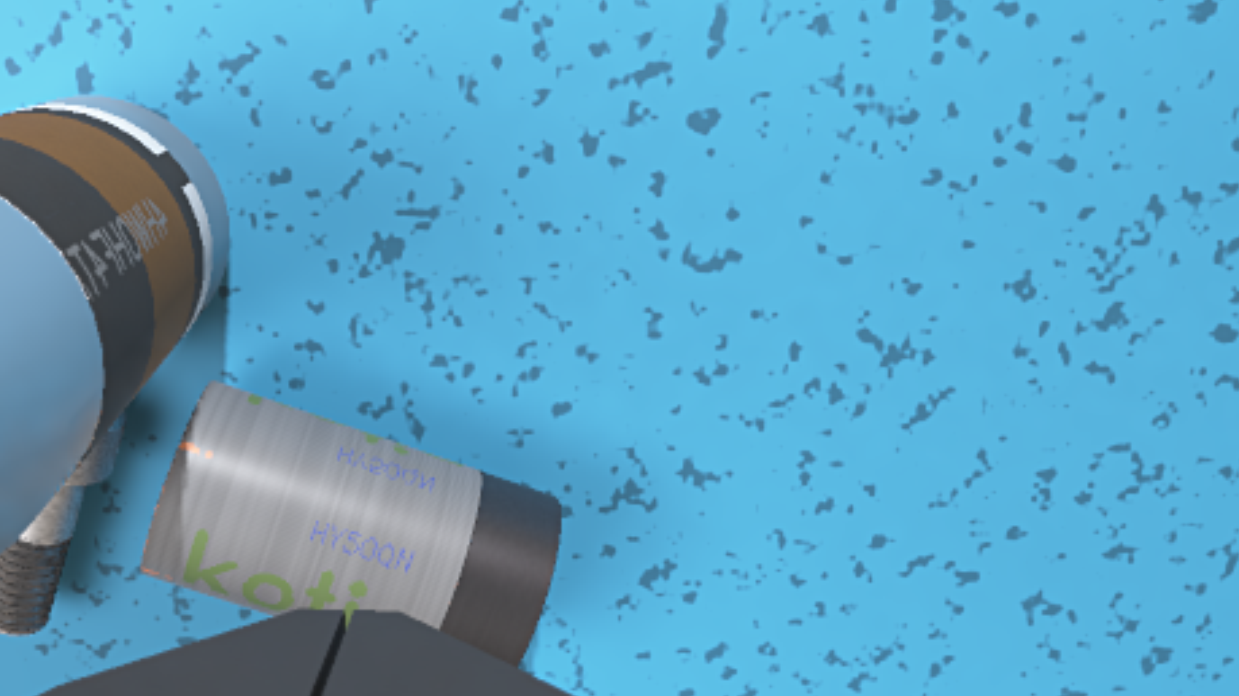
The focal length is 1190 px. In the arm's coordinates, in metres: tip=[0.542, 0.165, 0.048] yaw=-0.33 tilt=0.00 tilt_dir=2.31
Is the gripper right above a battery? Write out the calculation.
Battery: pixel (349, 524)
Going straight down, the gripper lands at: (397, 370)
Error right in the picture ~ -0.006 m
Error up in the picture ~ -0.015 m
Picture right, in the arm's axes = (cos(yaw), sin(yaw)) = (cos(-0.33), sin(-0.33)) = (0.946, -0.324)
Picture up, in the arm's axes = (-sin(yaw), cos(yaw)) = (0.324, 0.946)
Move = error right * picture right + error up * picture up = -0.006 * (0.946, -0.324) + (-0.015) * (0.324, 0.946) = (-0.011, -0.012) m
Goal = tip + move = (0.542, 0.165) + (-0.011, -0.012) = (0.531, 0.153) m
Distance to move = sqrt((-0.011)**2 + (-0.012)**2) = 0.016 m
Lined up (within 0.02 m)? 0.016 < 0.02, so yes
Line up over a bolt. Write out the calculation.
Bolt: pixel (44, 548)
Going straight down, the gripper lands at: (397, 370)
Error right in the picture ~ -0.058 m
Error up in the picture ~ -0.028 m
Picture right, in the arm's axes = (cos(yaw), sin(yaw)) = (cos(-0.33), sin(-0.33)) = (0.946, -0.324)
Picture up, in the arm's axes = (-sin(yaw), cos(yaw)) = (0.324, 0.946)
Move = error right * picture right + error up * picture up = -0.058 * (0.946, -0.324) + (-0.028) * (0.324, 0.946) = (-0.064, -0.008) m
Goal = tip + move = (0.542, 0.165) + (-0.064, -0.008) = (0.478, 0.157) m
Distance to move = sqrt((-0.064)**2 + (-0.008)**2) = 0.064 m
Lined up before moving (within 0.02 m)? 0.064 >= 0.02, so no
